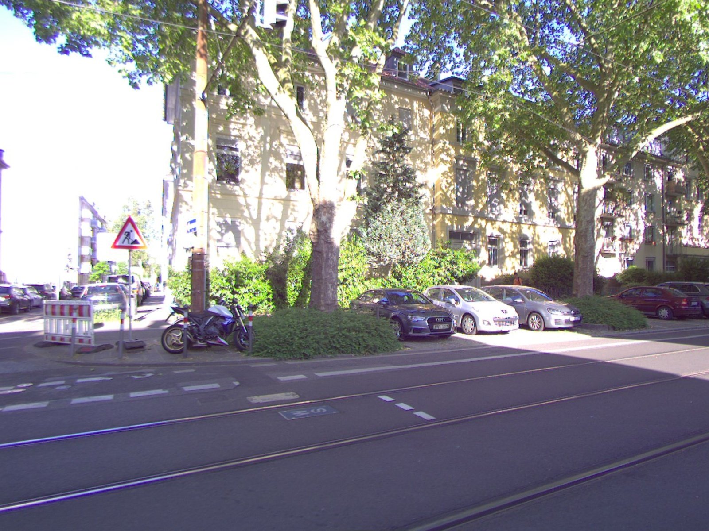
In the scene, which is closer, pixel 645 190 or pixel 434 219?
pixel 434 219

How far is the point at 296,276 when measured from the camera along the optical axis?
18403mm

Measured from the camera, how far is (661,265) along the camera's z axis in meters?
40.3

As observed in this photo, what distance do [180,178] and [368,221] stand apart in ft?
28.8

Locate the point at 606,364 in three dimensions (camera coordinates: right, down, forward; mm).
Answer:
(4479, 1691, 7641)

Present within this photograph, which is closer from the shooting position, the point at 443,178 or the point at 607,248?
the point at 443,178

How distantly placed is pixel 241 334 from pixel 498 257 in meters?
23.7

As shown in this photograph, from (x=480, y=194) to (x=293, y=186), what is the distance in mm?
12389

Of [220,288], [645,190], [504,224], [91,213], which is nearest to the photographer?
[220,288]

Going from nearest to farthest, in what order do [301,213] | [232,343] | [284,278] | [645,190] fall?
[232,343] → [284,278] → [301,213] → [645,190]

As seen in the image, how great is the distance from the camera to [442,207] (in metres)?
26.3

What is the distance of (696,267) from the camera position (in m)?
35.7

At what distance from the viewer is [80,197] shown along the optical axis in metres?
70.5

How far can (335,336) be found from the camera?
32.0 ft

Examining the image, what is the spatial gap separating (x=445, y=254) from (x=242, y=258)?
10.5 meters

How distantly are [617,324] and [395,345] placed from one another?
9259 mm

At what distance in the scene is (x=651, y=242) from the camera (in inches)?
1554

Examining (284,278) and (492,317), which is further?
(284,278)

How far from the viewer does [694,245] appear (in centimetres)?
4342

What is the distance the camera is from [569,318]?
14527mm

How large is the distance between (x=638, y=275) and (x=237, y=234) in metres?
31.3

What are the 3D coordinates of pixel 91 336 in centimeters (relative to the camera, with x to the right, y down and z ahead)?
(-702, 184, 1178)

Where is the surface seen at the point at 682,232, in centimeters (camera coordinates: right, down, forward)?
(3271, -319, 4280)
